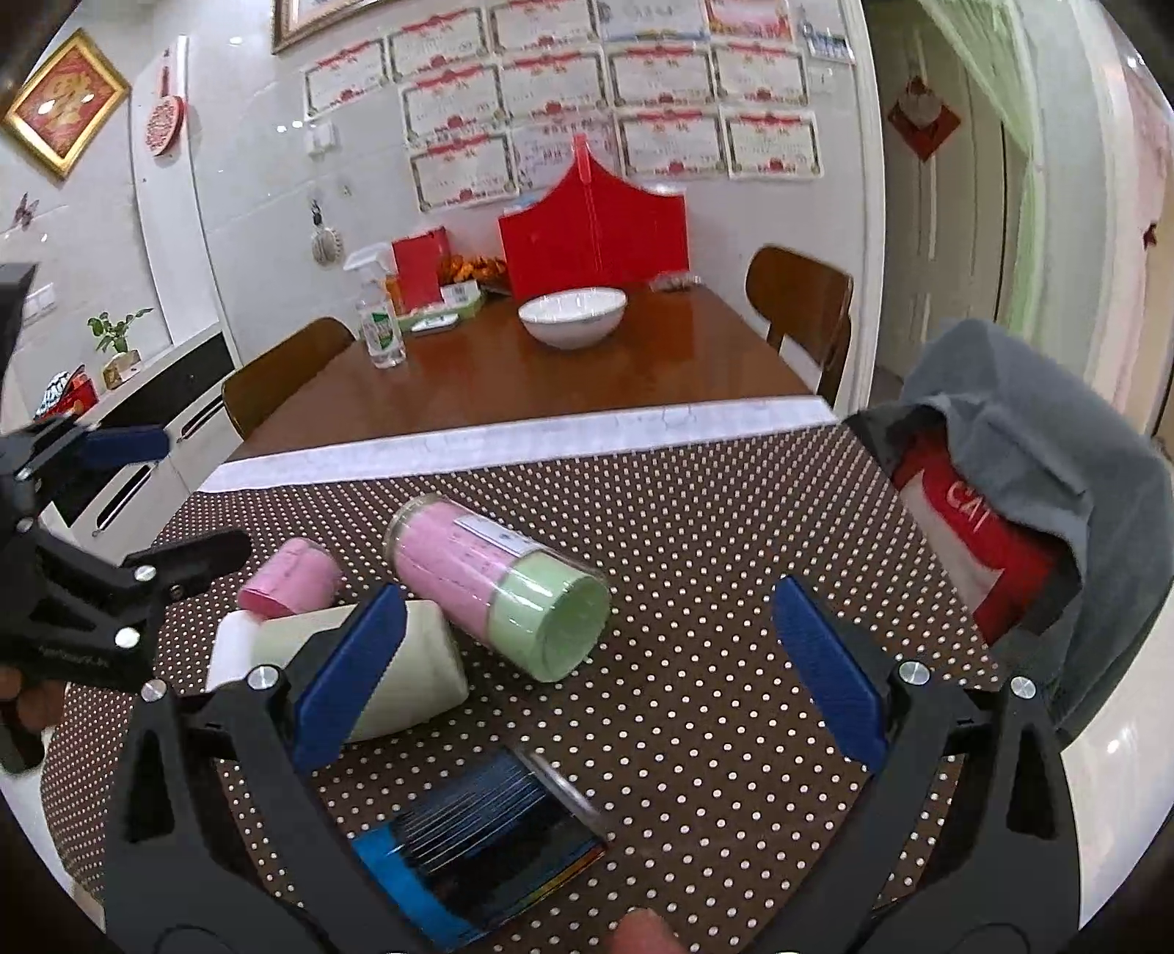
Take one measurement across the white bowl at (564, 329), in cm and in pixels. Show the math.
Actual size ≈ 14.7 cm
Opposite edges: (527, 329), (624, 308)
Size in pixels = √((624 - 527)² + (329 - 308)²) = 99 px
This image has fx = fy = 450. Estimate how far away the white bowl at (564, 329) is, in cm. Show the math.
Depth = focal length · actual size / size in pixels = 450 · 14.7 / 99 = 66.8 cm
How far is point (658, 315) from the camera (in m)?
0.755
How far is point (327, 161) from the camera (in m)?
0.923
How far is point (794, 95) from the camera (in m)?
0.831
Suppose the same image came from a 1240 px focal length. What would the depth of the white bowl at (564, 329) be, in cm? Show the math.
Depth = focal length · actual size / size in pixels = 1240 · 14.7 / 99 = 184.1 cm
